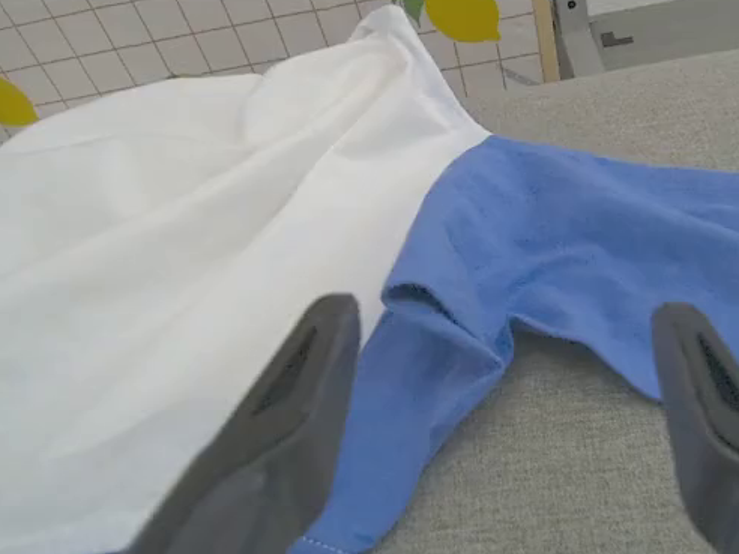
What's the distance to the point at (573, 485) from the camera position?
[a] 20.3 centimetres [b] 7.3 centimetres [c] 4.3 centimetres [d] 12.1 centimetres
Answer:
[a] 20.3 centimetres
Can you measure the point at (573, 485) to the point at (344, 538)?
[a] 4.6 centimetres [b] 6.5 centimetres
Answer:
[b] 6.5 centimetres
Is it more than 50 centimetres from the camera to the point at (571, 346)?
[a] Yes [b] No
Answer:
[b] No
The point at (703, 74) is how far from the camera?
[a] 34.8 centimetres [b] 55.5 centimetres [c] 21.8 centimetres
Answer:
[a] 34.8 centimetres
Is the point at (42, 242) more than 10 centimetres from where the picture was taken?
[a] Yes [b] No
Answer:
[a] Yes
For the point at (110, 355) and the point at (344, 538), whose distance to the camera is larger?
[a] the point at (110, 355) [b] the point at (344, 538)
Answer:
[a] the point at (110, 355)
What's the distance from my viewpoint to the point at (304, 167)?
[a] 19.0 centimetres [b] 29.4 centimetres
Answer:
[b] 29.4 centimetres
